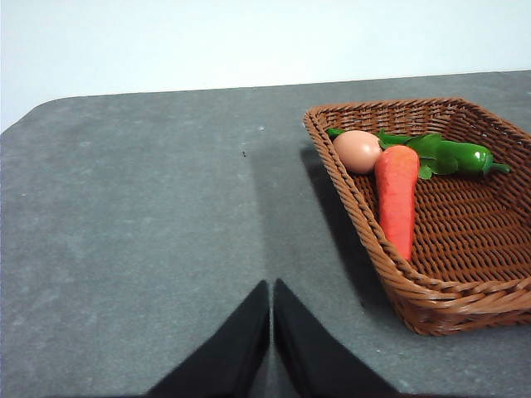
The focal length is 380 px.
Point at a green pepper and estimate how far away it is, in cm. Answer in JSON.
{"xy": [452, 157], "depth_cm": 37.0}
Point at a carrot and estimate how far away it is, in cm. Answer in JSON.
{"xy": [397, 200], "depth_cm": 30.4}
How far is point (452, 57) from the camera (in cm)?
73.3
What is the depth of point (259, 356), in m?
0.097
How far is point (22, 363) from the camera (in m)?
0.237
